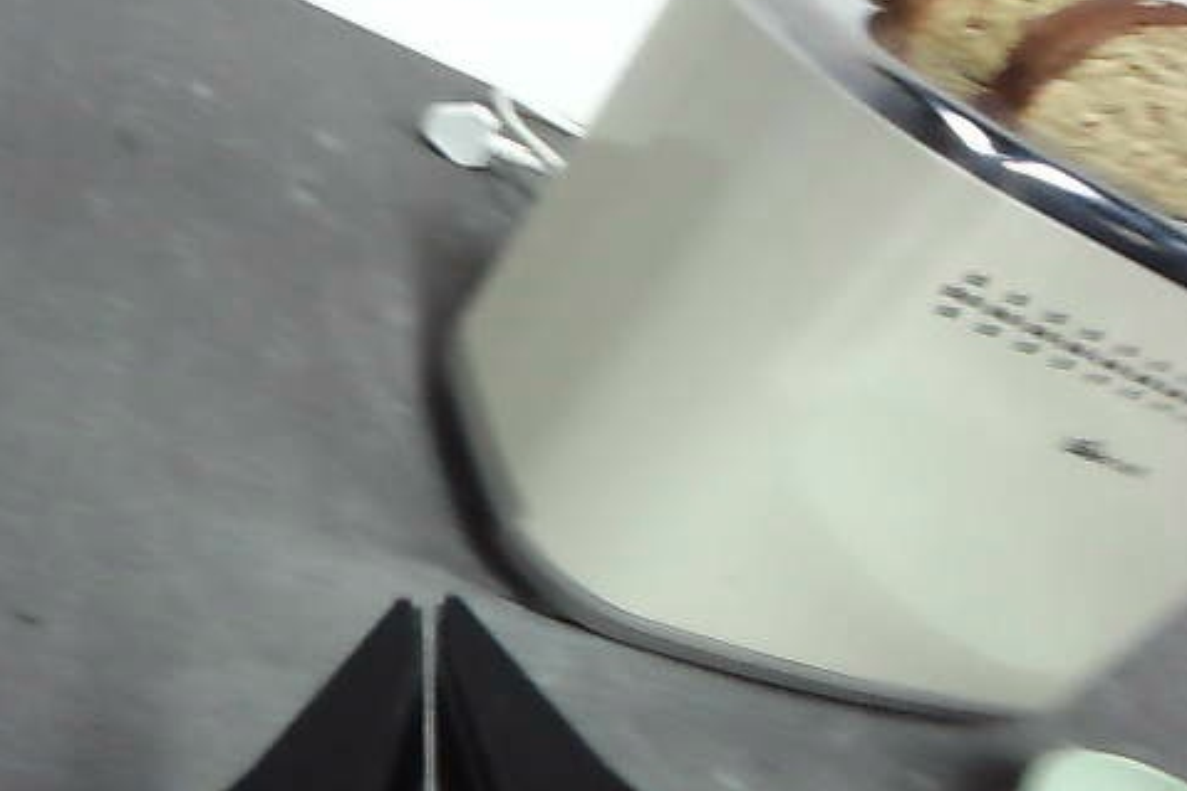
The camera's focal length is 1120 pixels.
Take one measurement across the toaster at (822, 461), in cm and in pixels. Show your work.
Physical size ≈ 17.2 cm
Opposite edges: (691, 658), (1035, 142)
Size in the image = sqrt((1035 - 691)^2 + (658 - 142)^2) = 620 px
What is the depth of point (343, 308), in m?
0.432
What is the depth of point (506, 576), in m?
0.349
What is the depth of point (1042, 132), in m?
0.290
